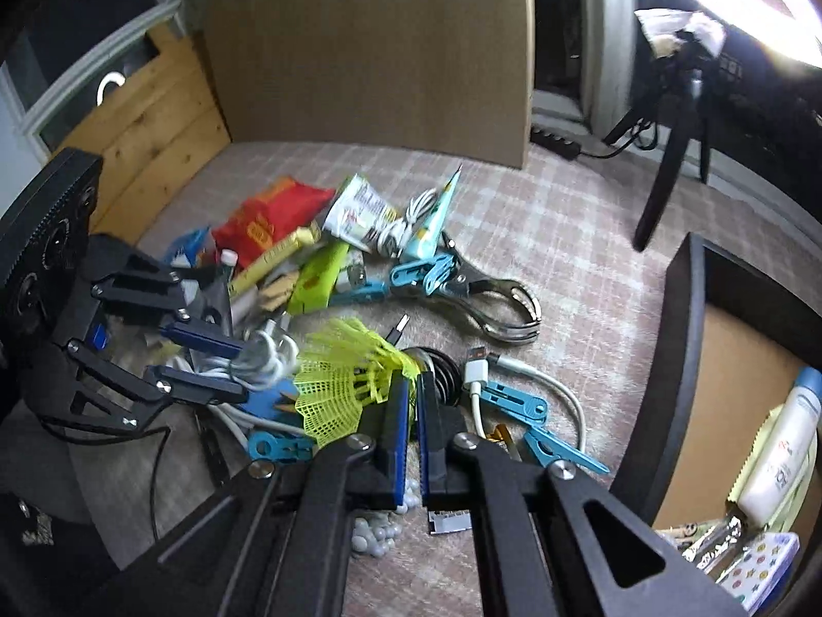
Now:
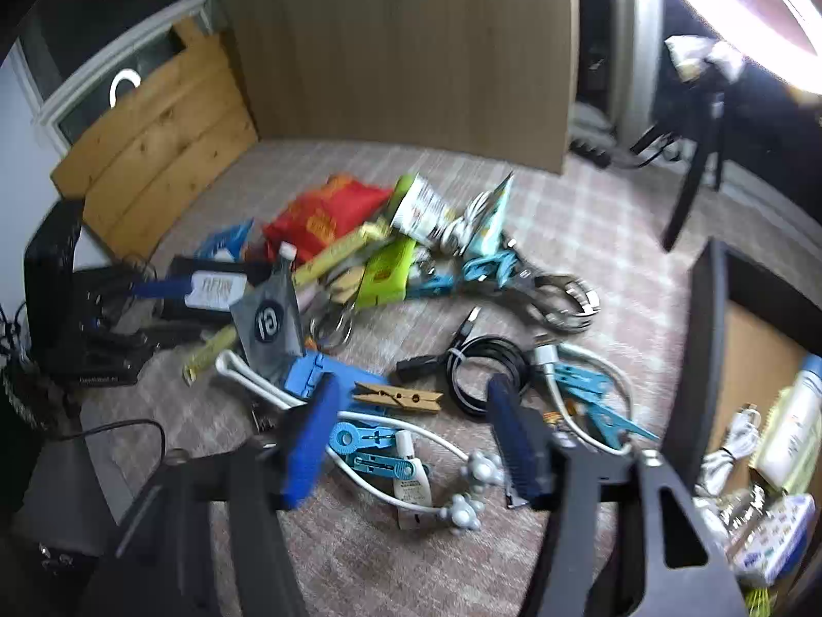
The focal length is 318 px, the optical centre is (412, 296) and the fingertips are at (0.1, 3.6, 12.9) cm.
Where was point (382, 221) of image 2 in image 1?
[314, 225]
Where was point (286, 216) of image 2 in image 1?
[232, 221]
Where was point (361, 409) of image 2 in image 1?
[283, 419]
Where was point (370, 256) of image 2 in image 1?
[304, 261]
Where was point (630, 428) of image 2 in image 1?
[573, 458]
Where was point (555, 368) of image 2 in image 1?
[485, 387]
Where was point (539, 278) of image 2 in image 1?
[478, 283]
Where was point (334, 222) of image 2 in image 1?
[271, 226]
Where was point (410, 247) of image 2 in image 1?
[342, 251]
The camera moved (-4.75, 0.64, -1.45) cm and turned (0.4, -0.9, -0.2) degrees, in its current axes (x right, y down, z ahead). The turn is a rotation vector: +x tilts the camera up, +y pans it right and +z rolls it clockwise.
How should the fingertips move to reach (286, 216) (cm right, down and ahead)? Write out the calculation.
Same point in image 1: (232, 221)
Lens distortion: too large to triangulate
Depth ≈ 28.2 cm
Right of the camera ≈ -12.1 cm
Down from the camera ≈ -7.7 cm
Offset = (right, down, depth) - fingertips = (-12.1, -7.7, 28.2) - (0.1, 3.6, 12.9) = (-12.2, -11.3, 15.3) cm
Would the fingertips close on that exact spot? no
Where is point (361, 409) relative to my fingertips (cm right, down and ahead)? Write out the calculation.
Same point in image 1: (283, 419)
Lens distortion: too large to triangulate
Depth ≈ 20.5 cm
Right of the camera ≈ -3.5 cm
Down from the camera ≈ 7.7 cm
Offset = (right, down, depth) - fingertips = (-3.5, 7.7, 20.5) - (0.1, 3.6, 12.9) = (-3.6, 4.1, 7.6) cm
Would the fingertips close on that exact spot? no
